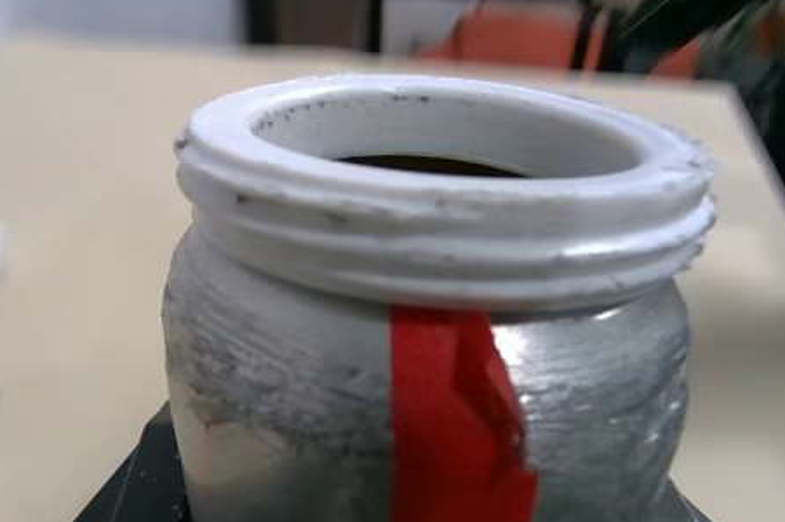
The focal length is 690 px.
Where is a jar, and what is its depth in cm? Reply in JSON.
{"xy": [345, 289], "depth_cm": 5.3}
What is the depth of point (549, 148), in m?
0.067
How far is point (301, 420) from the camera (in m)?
0.054
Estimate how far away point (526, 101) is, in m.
0.067
